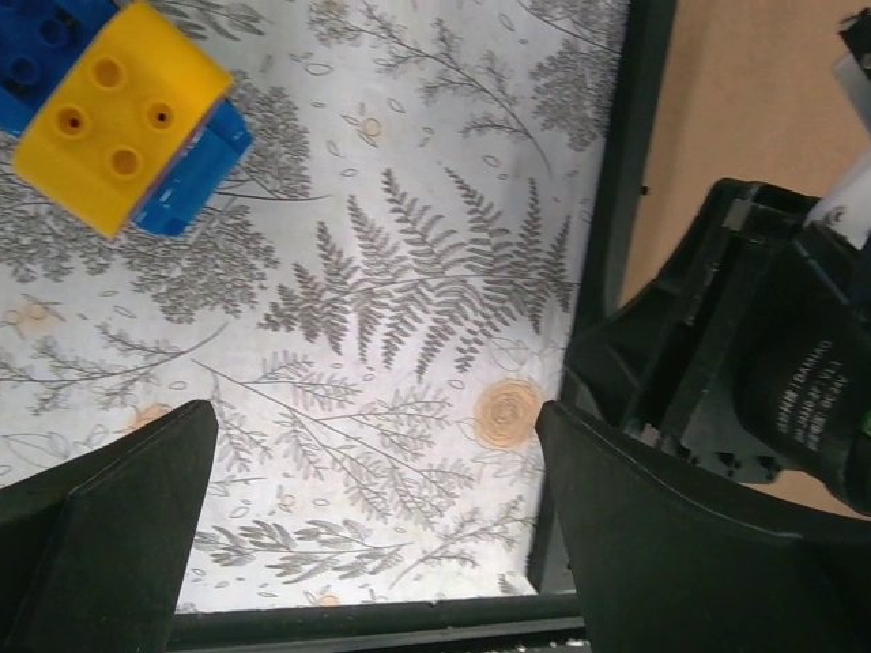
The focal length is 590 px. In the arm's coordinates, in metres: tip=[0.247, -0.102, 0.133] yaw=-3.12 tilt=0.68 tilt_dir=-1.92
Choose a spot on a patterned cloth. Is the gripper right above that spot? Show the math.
Patterned cloth: pixel (355, 302)
Spot straight below the gripper: (306, 310)
Gap right in the image ~ 0.023 m
Gap up in the image ~ 0.002 m
Image right, in the arm's axes = (cos(yaw), sin(yaw)) = (cos(-3.12), sin(-3.12)) = (-1.000, -0.022)
Image up, in the arm's axes = (-sin(yaw), cos(yaw)) = (0.022, -1.000)
Move = gap right * image right + gap up * image up = 0.023 * (-1.000, -0.022) + 0.002 * (0.022, -1.000) = (-0.023, -0.003) m
Goal = tip + move = (0.247, -0.102) + (-0.023, -0.003) = (0.224, -0.105) m
Distance to move = sqrt((-0.023)**2 + (-0.003)**2) = 0.023 m
Lined up (within 0.02 m)? 0.023 >= 0.02, so no
